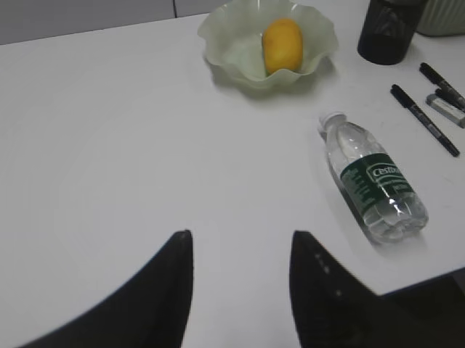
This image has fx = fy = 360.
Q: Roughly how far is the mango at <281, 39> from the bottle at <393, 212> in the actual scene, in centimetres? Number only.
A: 30
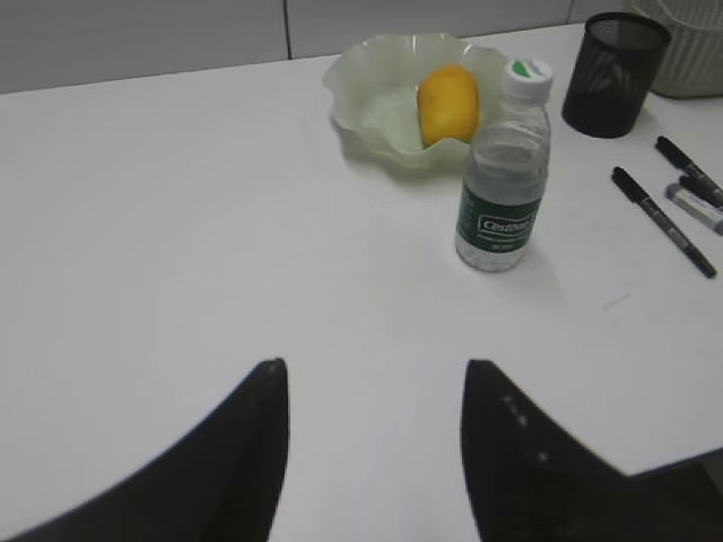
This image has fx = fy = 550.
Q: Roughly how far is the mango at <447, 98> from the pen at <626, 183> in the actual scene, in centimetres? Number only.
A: 19
